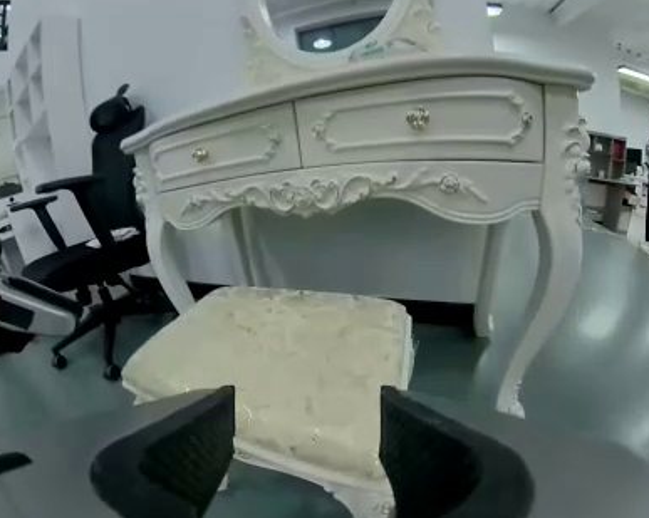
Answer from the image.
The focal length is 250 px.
If I'm looking through this camera, how far away is the stool at 279,369, in inches? Just the number. 9.9
distance from camera to the surface at 544,314, in inches? Just the number. 15.0
In this picture, how far from the camera is the table at 361,151, in inches? Just the number. 15.6
Tell me the distance from the camera to the surface at 186,265. Give it in inches. Just the number. 48.8
Tell me which of the surface at 386,150 and the surface at 93,374 is more distant from the lens. surface at 93,374
Which has the lower depth value, the surface at 480,84 or the surface at 175,218? surface at 480,84
what is distance of the surface at 193,312 to the camera
Give it in inches. Just the number. 14.6
